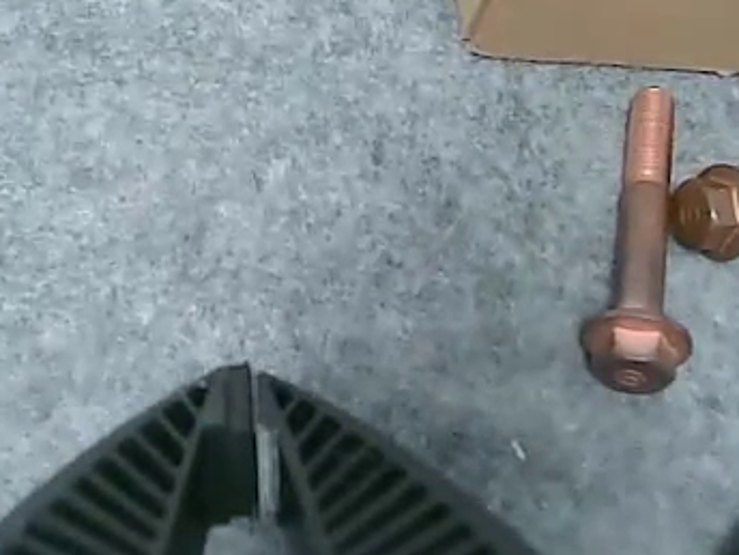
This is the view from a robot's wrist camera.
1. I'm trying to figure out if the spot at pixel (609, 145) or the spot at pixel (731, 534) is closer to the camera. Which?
the spot at pixel (731, 534)
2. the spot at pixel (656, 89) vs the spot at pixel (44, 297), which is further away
the spot at pixel (656, 89)
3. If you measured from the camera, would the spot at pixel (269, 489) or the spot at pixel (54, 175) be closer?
the spot at pixel (269, 489)
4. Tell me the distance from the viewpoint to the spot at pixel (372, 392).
18.9 centimeters
